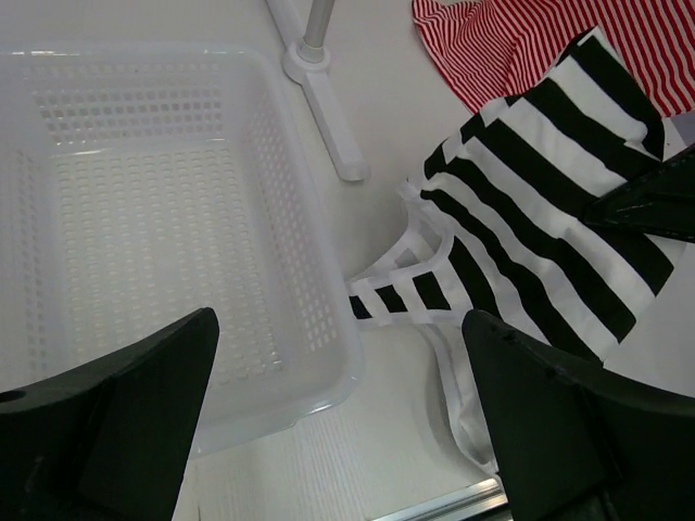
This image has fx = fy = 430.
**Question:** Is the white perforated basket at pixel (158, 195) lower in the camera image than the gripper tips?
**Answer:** no

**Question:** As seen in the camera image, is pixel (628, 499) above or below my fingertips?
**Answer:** below

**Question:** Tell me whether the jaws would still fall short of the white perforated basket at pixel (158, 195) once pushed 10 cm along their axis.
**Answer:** yes

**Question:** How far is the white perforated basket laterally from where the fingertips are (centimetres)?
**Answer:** 19.6 cm to the left

